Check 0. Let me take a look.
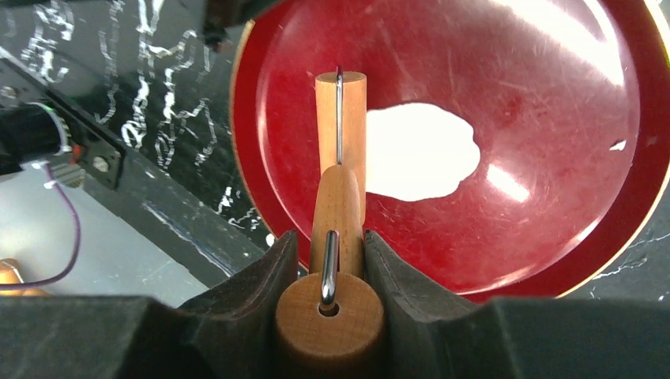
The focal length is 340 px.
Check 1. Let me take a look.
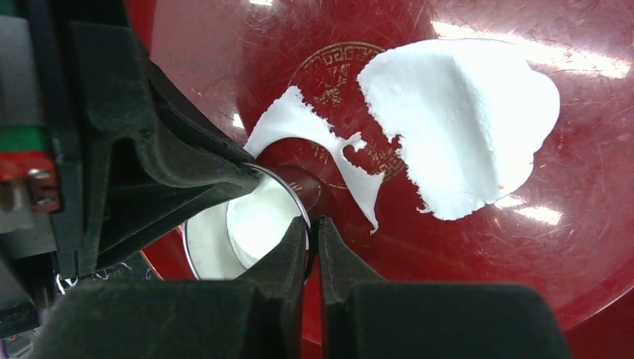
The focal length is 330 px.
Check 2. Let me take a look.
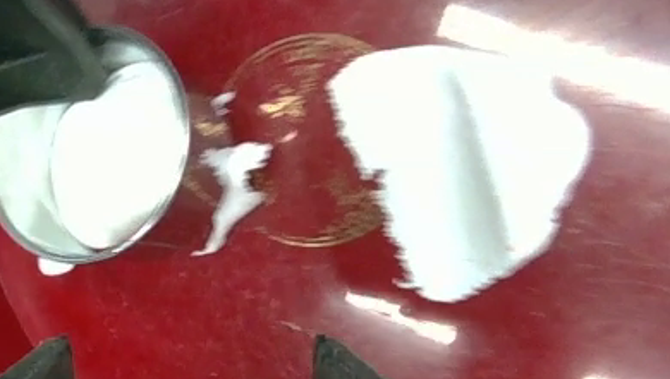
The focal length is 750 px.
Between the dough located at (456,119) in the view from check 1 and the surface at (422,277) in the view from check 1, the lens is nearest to the dough located at (456,119) in the view from check 1.
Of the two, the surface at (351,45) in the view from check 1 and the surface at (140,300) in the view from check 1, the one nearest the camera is the surface at (140,300) in the view from check 1.
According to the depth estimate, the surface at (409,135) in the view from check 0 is 0.26 meters from the camera.
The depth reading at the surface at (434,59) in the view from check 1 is 0.13 meters.
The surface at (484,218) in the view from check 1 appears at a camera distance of 0.15 meters.
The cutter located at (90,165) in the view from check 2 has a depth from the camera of 0.23 meters.
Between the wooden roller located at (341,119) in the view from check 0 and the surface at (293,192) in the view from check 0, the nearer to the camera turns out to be the wooden roller located at (341,119) in the view from check 0.
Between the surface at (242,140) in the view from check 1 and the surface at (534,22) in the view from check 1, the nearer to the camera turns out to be the surface at (534,22) in the view from check 1.
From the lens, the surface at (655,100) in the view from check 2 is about 0.23 meters away.
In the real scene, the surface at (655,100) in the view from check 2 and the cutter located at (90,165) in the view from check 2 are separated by 0.17 meters, point to point.
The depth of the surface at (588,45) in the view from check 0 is 0.20 meters.
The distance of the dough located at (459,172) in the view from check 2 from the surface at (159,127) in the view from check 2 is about 0.09 meters.
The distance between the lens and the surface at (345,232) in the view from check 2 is 0.25 meters.
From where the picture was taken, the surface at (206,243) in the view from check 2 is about 0.26 meters away.
